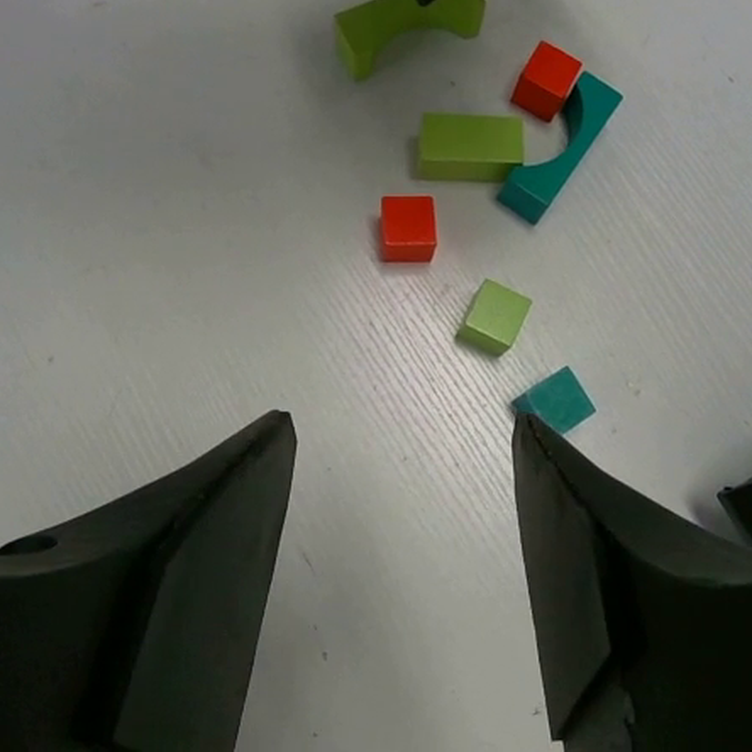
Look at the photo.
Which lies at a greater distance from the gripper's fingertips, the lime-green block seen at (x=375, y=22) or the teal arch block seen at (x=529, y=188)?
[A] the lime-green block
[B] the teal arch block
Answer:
[A] the lime-green block
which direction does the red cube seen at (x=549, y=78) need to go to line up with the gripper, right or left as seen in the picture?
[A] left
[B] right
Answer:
[A] left
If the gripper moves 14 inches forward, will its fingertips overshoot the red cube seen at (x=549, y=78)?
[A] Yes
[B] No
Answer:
[A] Yes
